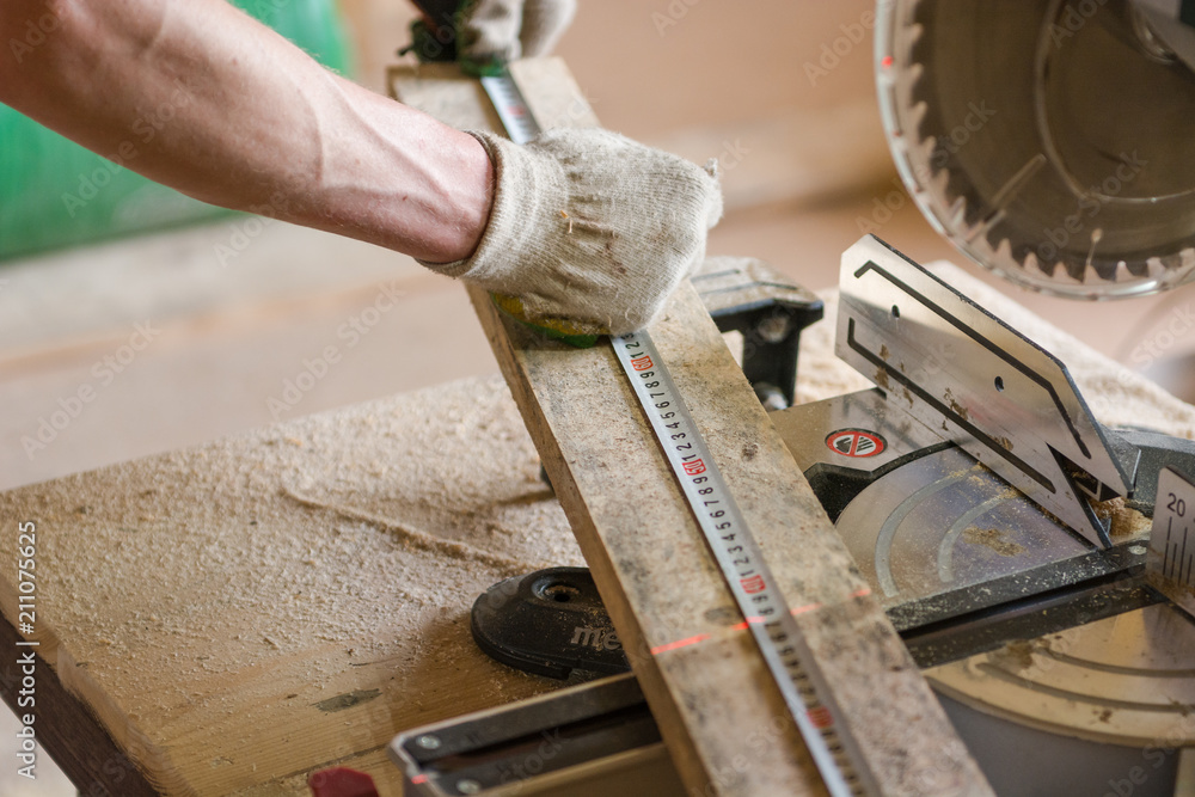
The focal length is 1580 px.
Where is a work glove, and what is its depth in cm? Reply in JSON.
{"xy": [589, 227], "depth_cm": 81.3}
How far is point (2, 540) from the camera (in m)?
0.88
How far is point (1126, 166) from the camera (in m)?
0.72
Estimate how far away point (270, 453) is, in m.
0.96
